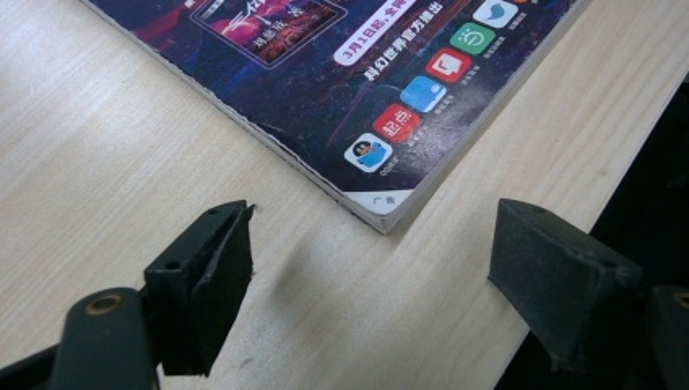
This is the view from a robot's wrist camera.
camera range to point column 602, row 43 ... 12.5cm.
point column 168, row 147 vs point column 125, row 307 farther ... Point column 168, row 147.
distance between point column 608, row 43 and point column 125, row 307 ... 16.4cm.
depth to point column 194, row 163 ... 13.8cm.
